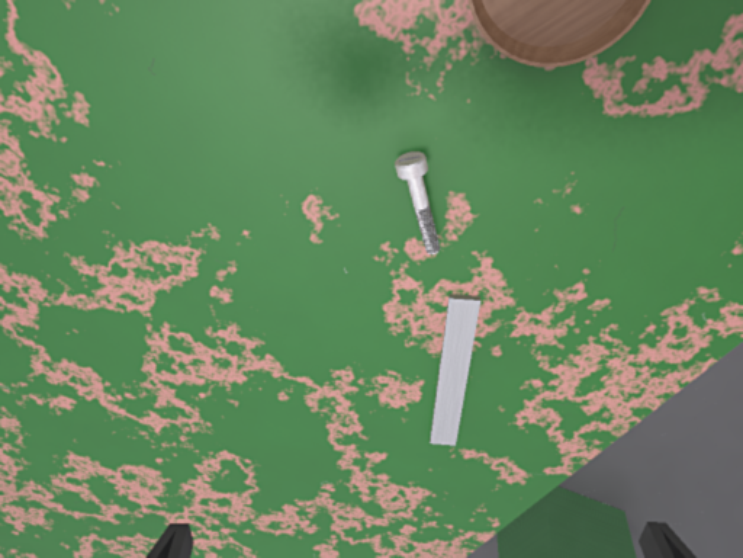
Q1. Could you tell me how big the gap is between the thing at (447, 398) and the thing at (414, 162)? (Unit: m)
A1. 0.028 m

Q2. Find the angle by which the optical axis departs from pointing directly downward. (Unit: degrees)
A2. 39 deg

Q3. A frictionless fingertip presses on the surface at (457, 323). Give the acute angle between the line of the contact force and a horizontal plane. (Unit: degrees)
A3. 90 deg

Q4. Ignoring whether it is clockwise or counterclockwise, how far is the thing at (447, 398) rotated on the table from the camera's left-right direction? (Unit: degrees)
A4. 89 deg

